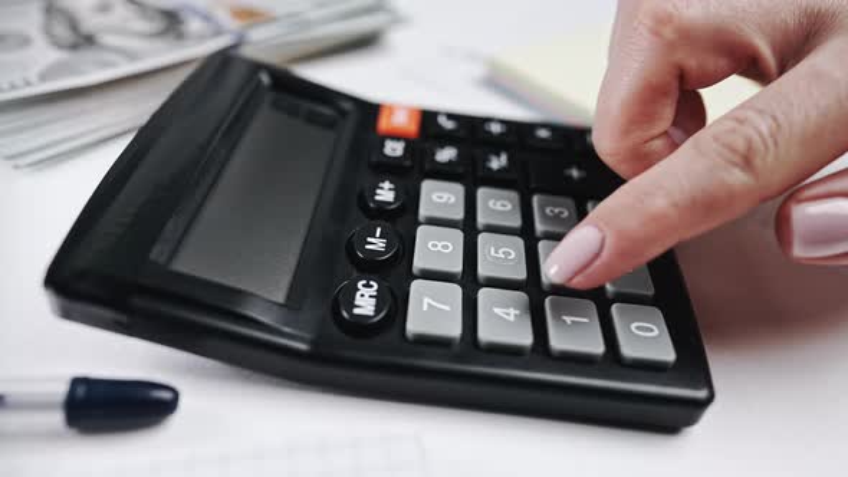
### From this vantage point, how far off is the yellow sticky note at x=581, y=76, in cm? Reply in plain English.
From where the picture was taken, the yellow sticky note at x=581, y=76 is about 32.9 centimeters away.

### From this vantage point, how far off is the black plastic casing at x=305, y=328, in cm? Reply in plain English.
From where the picture was taken, the black plastic casing at x=305, y=328 is about 21.2 centimeters away.

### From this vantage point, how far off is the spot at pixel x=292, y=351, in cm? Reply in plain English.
From where the picture was taken, the spot at pixel x=292, y=351 is about 20.9 centimeters away.

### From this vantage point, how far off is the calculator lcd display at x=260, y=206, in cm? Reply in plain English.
From where the picture was taken, the calculator lcd display at x=260, y=206 is about 23.8 centimeters away.

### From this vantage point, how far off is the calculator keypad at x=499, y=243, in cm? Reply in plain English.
From where the picture was taken, the calculator keypad at x=499, y=243 is about 24.0 centimeters away.

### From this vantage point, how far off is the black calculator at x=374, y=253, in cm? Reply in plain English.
From where the picture was taken, the black calculator at x=374, y=253 is about 22.9 centimeters away.

